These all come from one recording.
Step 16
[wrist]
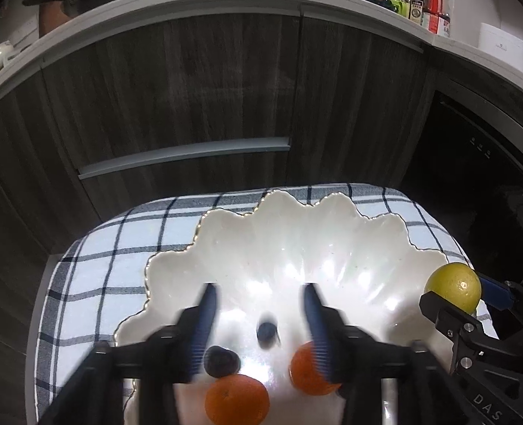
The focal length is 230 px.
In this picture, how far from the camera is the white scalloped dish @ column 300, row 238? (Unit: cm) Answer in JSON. {"result_cm": 21.9}
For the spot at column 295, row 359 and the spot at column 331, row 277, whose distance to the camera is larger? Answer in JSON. {"result": "spot at column 331, row 277"}
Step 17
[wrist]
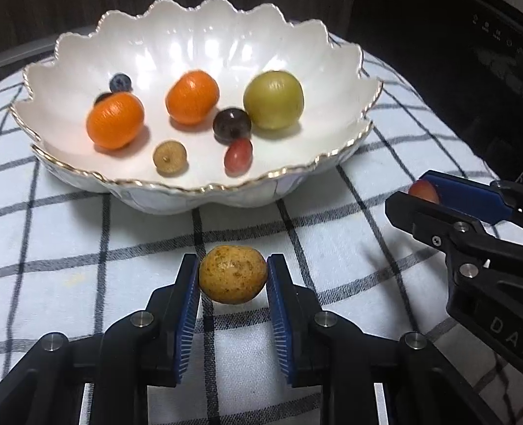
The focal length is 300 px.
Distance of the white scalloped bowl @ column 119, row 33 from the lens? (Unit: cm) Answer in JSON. {"result_cm": 24.9}
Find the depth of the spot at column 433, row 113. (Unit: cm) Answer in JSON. {"result_cm": 30.1}
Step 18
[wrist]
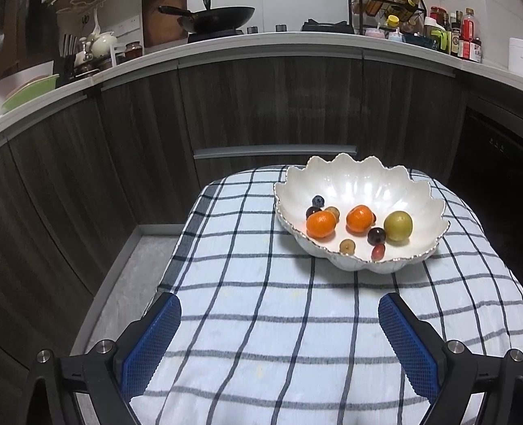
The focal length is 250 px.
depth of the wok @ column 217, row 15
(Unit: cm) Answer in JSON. {"result_cm": 71.9}
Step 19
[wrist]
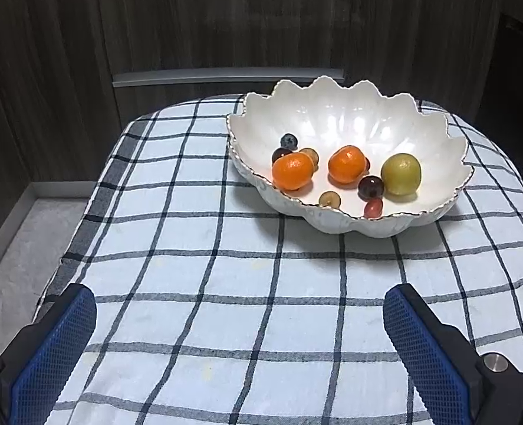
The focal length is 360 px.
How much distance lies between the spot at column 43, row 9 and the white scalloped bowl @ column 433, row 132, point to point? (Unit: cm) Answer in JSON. {"result_cm": 88.4}
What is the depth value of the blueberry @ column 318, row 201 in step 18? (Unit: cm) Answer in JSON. {"result_cm": 43.9}
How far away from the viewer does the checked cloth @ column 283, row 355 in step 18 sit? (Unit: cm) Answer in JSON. {"result_cm": 24.0}
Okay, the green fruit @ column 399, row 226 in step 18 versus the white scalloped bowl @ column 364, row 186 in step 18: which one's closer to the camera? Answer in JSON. {"result": "green fruit"}
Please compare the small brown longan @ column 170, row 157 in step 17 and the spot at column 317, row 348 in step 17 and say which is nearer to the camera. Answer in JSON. {"result": "spot at column 317, row 348 in step 17"}
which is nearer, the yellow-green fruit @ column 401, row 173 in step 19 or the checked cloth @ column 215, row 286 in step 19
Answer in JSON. {"result": "checked cloth"}
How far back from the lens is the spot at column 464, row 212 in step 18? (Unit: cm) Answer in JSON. {"result_cm": 39.7}
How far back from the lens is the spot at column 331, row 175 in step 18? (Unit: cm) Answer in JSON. {"result_cm": 47.1}
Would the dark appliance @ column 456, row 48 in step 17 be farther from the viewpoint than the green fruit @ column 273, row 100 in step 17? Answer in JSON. {"result": true}
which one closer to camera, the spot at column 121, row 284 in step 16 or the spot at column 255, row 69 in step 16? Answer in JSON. {"result": "spot at column 121, row 284 in step 16"}
